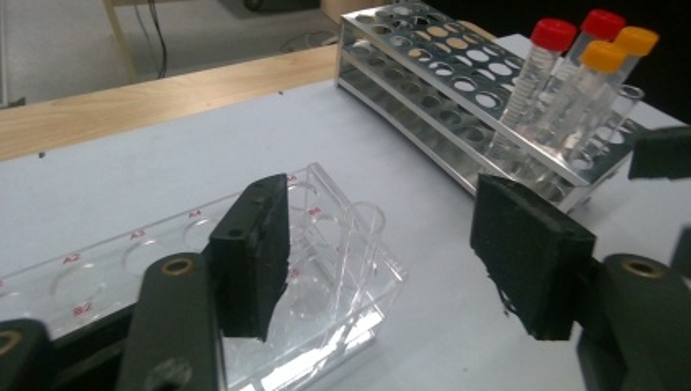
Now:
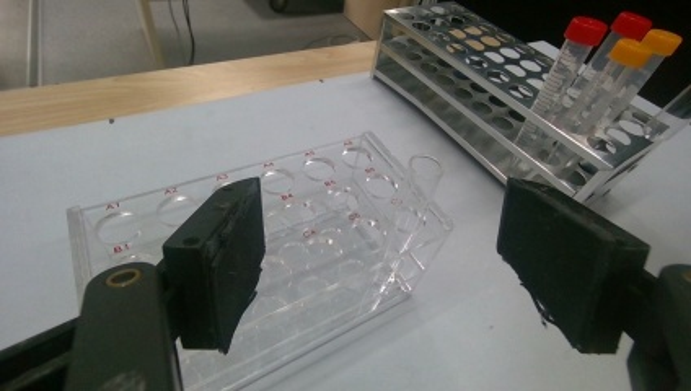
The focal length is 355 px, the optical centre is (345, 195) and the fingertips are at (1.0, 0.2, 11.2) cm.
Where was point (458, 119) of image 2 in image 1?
[427, 130]
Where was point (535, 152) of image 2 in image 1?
[507, 164]
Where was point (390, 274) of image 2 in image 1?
[347, 325]
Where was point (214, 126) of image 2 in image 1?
[159, 153]
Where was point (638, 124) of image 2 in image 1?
[616, 130]
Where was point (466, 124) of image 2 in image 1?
[436, 134]
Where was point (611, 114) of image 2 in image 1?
[587, 121]
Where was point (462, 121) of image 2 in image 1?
[430, 131]
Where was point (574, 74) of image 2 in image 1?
[547, 76]
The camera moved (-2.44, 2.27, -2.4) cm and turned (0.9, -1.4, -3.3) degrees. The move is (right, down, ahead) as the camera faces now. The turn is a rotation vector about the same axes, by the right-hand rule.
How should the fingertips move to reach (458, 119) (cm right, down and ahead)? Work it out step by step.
In image 1: (427, 130)
Lens distortion: small
Without the rotation = (427, 130) rotated by (-0.9, 1.4, 3.3) degrees = (439, 140)
Parallax in y = 140 - 119 = 21 px
Pixels from centre = 140 - 195 = -55 px
Depth = (focal length · move down - pixels from centre · move ahead) / parallax = (355 · 2.27 - (-55) · (-2.4)) / 21 = (805.85 - 132) / 21 = 673.85 / 21 = 32.1 cm
Right of the camera = (x - centre x) · depth / focal length = (458 - 345) · 32.1 / 355 = 10.2 cm
Down from the camera = (y - centre y) · depth / focal length = (119 - 195) · 32.1 / 355 = -6.9 cm
From the fingertips = (right, down, depth) - fingertips = (10.2, -6.9, 32.1) - (1.0, 0.2, 11.2) = (9.2, -7.1, 20.9) cm
Between the fingers? no
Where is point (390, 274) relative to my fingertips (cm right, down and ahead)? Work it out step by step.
In image 1: (347, 325)
Lens distortion: small
Without the rotation = (347, 325) rotated by (-0.9, 1.4, 3.3) degrees = (348, 332)
Parallax in y = 332 - 274 = 58 px
Pixels from centre = 332 - 195 = 137 px
Depth = (focal length · move down - pixels from centre · move ahead) / parallax = (355 · 2.27 - 137 · (-2.4)) / 58 = (805.85 - (-328.8)) / 58 = 1134.65 / 58 = 19.6 cm
Right of the camera = (x - centre x) · depth / focal length = (390 - 345) · 19.6 / 355 = 2.5 cm
Down from the camera = (y - centre y) · depth / focal length = (274 - 195) · 19.6 / 355 = 4.4 cm
From the fingertips = (right, down, depth) - fingertips = (2.5, 4.4, 19.6) - (1.0, 0.2, 11.2) = (1.5, 4.2, 8.4) cm
Between the fingers? no
